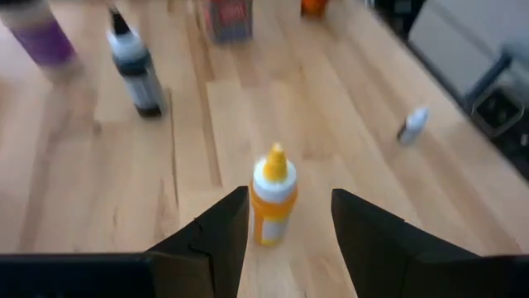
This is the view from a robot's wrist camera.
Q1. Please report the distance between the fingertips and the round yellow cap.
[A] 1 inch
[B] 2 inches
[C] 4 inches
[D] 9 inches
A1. [B]

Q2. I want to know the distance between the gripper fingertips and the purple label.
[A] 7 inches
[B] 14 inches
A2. [B]

